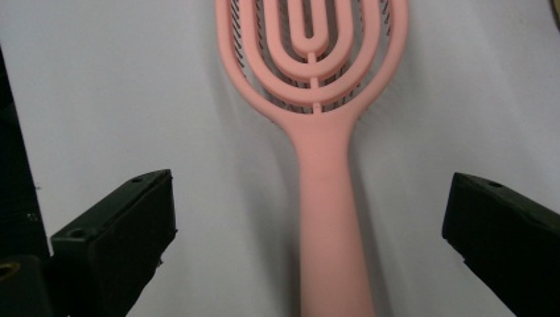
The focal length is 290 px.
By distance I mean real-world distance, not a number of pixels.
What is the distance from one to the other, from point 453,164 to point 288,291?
98 millimetres

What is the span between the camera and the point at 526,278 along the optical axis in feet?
0.204

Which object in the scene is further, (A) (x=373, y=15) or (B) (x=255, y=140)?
(B) (x=255, y=140)

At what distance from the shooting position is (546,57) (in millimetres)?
137

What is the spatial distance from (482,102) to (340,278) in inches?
4.33

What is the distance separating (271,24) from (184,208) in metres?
0.094

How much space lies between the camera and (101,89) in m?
0.151

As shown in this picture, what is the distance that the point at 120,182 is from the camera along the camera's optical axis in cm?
14.5

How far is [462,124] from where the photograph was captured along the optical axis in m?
0.136

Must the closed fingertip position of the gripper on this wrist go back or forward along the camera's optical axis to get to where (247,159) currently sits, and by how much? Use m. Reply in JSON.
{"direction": "forward", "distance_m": 0.030}

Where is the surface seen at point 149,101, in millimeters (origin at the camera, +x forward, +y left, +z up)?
(149, 67, 30)

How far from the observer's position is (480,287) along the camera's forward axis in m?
0.128

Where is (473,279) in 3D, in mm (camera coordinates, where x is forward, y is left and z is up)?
(129, -88, -55)

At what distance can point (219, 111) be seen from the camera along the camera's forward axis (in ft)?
0.478

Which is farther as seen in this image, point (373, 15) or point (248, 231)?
point (248, 231)

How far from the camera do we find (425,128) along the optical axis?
13.7 cm

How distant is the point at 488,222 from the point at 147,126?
0.480 ft

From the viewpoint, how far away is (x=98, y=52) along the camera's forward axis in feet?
0.505

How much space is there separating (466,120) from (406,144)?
0.031m

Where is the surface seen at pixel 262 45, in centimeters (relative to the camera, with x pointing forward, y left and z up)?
(12.5, 0.8, 4.9)

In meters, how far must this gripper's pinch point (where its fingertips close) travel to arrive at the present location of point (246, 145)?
0.042

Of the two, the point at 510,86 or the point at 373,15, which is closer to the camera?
the point at 373,15

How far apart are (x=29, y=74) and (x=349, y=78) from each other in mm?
169

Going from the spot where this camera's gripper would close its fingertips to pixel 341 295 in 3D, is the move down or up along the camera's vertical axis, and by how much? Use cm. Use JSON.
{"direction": "down", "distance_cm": 3.9}

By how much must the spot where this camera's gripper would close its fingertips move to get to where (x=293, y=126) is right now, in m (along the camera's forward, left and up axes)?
(0.001, 0.003, 0.019)
